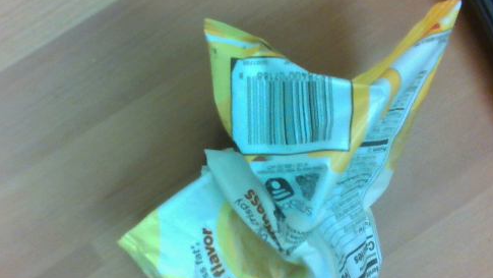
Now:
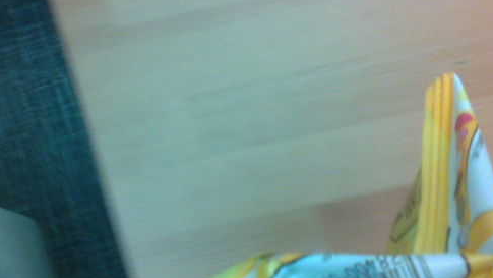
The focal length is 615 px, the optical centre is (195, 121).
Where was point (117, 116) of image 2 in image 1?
out of view
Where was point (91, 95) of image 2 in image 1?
out of view
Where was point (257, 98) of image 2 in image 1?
out of view
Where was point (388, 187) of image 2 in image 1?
out of view
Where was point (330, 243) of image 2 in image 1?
out of view
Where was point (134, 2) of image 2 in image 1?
out of view
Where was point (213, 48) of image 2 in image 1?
out of view
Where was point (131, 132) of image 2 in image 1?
out of view
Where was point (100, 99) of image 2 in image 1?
out of view
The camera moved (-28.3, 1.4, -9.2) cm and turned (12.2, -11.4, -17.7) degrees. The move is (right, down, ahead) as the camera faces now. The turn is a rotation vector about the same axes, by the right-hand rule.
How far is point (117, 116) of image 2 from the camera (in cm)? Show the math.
Match in image 1: out of view, so can't triangulate
Depth ≈ 37.0 cm
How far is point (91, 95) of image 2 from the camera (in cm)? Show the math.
Match in image 1: out of view, so can't triangulate
Depth ≈ 37.2 cm
